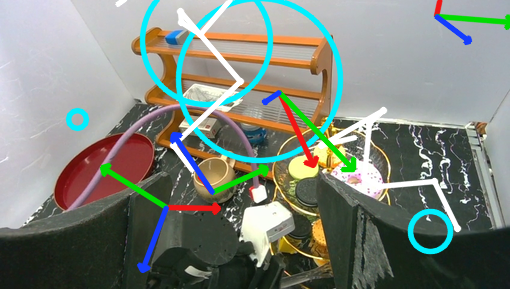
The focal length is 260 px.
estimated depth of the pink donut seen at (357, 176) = 333 mm
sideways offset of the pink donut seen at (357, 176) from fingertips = right: 140 mm
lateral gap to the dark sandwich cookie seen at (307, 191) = right: 80 mm
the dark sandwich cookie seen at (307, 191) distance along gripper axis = 100 mm
